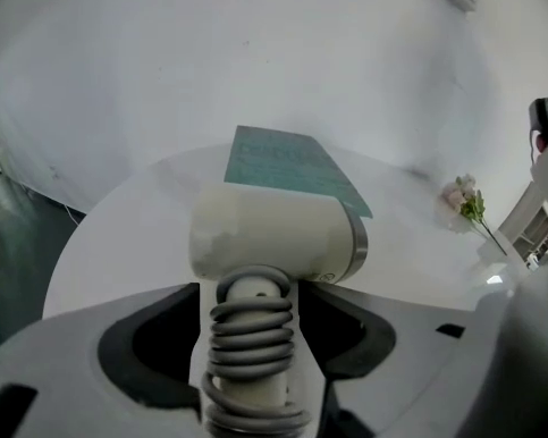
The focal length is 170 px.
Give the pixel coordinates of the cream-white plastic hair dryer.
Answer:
(277, 236)

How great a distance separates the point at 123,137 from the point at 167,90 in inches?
11.09

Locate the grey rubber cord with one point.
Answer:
(251, 348)

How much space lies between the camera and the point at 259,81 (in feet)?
1.122

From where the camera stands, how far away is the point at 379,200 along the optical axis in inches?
12.25

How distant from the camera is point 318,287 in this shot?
0.323ft

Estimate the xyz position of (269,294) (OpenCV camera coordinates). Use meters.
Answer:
(-0.002, 0.044, 0.097)

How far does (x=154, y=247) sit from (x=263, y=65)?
0.447m

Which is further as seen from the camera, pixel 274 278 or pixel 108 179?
pixel 108 179

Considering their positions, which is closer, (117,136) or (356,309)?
(356,309)

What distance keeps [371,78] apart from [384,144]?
0.609 feet

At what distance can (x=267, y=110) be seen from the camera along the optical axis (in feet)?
1.289

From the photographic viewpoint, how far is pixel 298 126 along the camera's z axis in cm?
41.8

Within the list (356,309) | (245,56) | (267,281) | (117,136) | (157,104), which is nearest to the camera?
(356,309)

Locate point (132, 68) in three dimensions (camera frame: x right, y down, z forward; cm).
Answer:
(-41.1, -44.5, 28.3)

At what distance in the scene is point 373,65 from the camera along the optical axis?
0.296m

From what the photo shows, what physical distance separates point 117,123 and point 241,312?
72.9cm

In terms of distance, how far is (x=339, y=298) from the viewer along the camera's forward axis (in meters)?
0.083

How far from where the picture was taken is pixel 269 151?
0.250 metres
